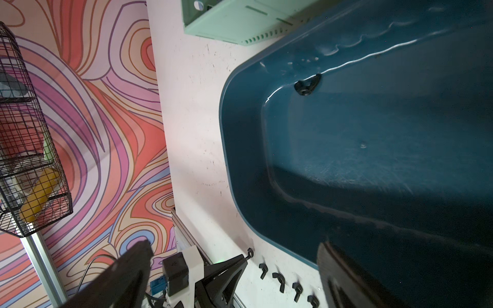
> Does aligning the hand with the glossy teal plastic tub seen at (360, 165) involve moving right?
Yep
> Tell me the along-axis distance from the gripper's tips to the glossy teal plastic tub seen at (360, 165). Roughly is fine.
3 in forward.
